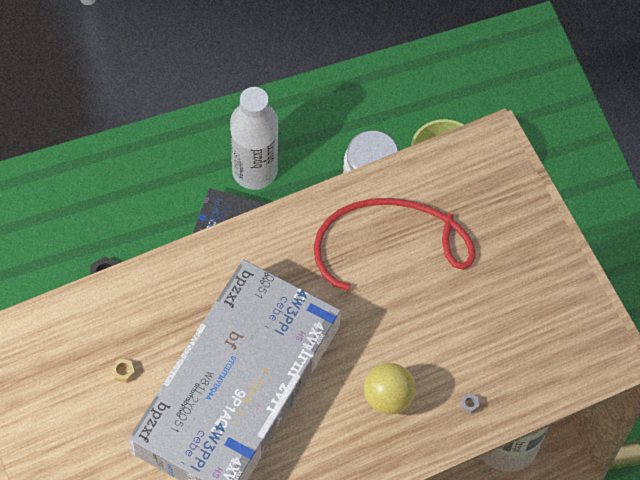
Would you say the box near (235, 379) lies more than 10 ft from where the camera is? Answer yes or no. No
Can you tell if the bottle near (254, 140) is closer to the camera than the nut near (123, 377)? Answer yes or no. No
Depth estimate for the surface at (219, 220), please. Roughly 6.6 ft from the viewpoint.
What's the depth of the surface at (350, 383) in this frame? 4.7 ft or so.
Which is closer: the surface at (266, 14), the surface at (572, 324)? The surface at (572, 324) is the nearer one.
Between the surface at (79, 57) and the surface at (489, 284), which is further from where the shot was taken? The surface at (79, 57) is further.
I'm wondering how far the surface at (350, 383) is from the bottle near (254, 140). I get 1.9 ft.
